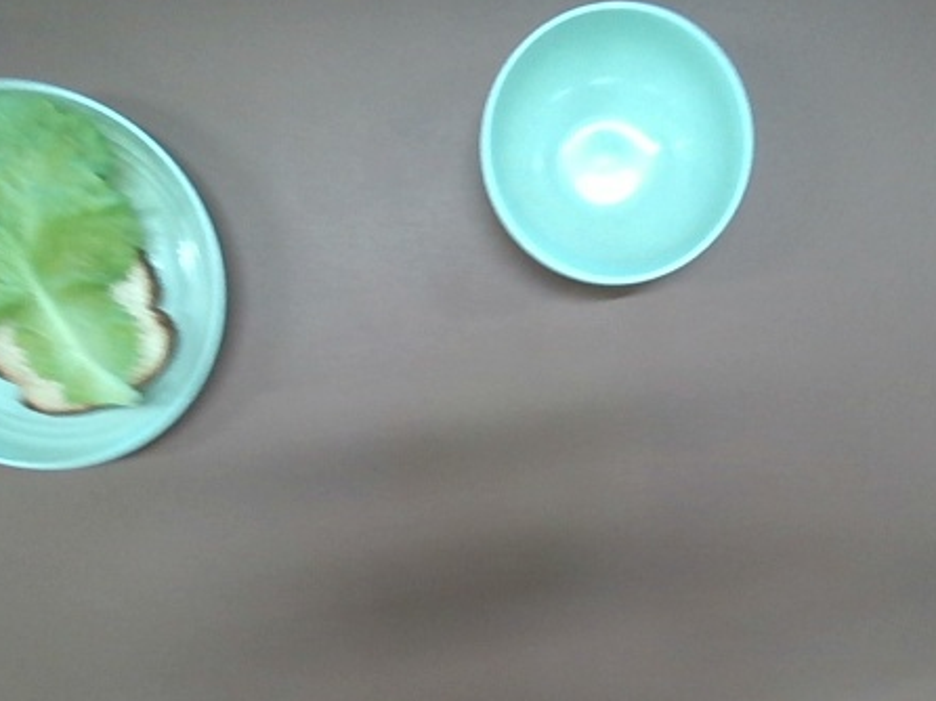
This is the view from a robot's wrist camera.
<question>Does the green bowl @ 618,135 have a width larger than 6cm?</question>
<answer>Yes</answer>
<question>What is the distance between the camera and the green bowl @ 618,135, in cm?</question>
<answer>44.0cm</answer>
